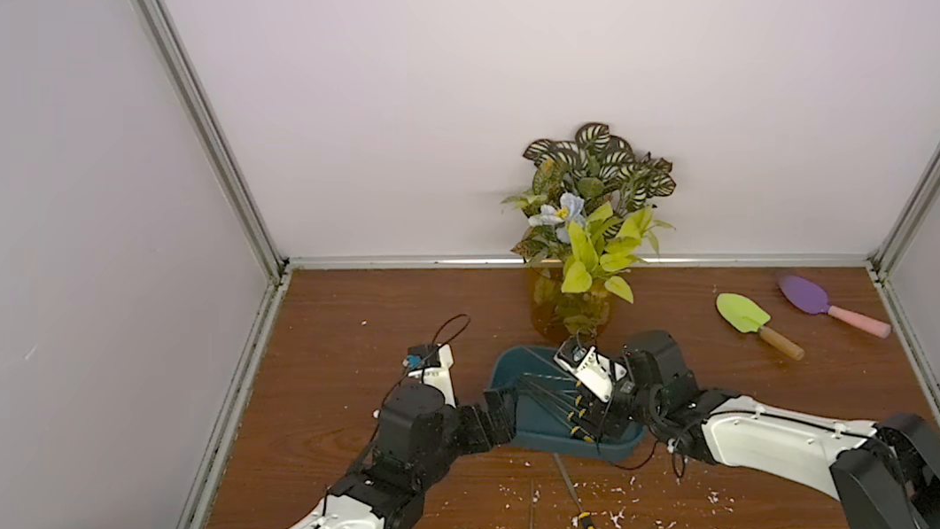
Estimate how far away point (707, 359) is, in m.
1.098
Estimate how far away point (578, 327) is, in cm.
112.1
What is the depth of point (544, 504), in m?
0.933
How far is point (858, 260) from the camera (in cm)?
128.8
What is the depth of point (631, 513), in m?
0.922
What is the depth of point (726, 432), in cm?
65.7
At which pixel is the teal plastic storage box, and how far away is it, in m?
(542, 395), 1.042 m
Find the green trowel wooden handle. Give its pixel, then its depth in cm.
(741, 311), 116.6 cm
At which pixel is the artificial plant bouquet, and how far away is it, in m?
(591, 198), 1.058 m
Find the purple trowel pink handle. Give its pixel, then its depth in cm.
(798, 291), 118.9 cm
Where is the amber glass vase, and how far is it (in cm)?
(574, 316), 111.4 cm
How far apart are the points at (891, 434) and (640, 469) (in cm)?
32.6
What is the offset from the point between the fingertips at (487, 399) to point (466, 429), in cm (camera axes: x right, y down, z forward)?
-1.7, 2.5, -9.8
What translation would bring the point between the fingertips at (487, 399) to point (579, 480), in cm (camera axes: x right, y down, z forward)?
13.0, 13.1, 7.8
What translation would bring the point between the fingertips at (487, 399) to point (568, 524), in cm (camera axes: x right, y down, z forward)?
11.1, 18.1, 3.5
